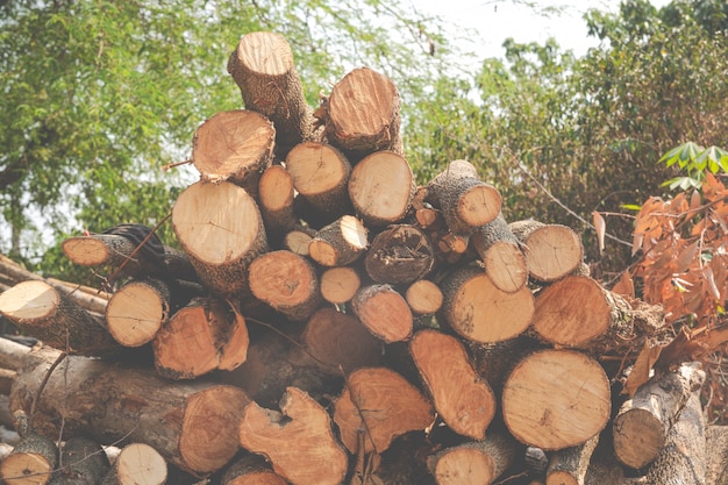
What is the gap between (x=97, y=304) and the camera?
167 inches

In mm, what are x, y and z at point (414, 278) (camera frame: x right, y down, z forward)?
(161, 115, 2373)

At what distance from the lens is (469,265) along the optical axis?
2.46 metres

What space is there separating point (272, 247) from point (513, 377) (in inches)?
36.9

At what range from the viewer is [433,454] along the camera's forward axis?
249cm

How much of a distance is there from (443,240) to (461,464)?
720mm

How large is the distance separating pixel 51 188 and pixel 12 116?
123 centimetres

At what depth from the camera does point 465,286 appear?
2357 millimetres

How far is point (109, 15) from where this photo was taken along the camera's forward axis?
688cm

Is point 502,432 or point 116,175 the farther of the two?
point 116,175

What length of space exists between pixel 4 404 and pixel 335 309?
85.5 inches

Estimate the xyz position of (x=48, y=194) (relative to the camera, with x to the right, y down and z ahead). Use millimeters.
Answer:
(-3536, -534, 8328)

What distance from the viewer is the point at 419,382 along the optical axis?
8.43ft

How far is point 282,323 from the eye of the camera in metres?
2.78

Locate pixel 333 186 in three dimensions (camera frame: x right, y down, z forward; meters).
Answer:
(-0.10, -0.19, 2.52)

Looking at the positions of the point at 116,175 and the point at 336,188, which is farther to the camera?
the point at 116,175

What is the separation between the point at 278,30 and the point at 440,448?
602cm

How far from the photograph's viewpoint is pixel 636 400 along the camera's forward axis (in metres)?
2.61

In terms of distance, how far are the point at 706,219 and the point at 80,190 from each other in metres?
6.92

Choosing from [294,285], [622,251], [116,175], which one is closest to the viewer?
[294,285]

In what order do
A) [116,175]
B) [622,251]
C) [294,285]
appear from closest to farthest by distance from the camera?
[294,285], [622,251], [116,175]

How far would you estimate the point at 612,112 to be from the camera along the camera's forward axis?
5.90 metres

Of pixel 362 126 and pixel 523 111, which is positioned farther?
pixel 523 111
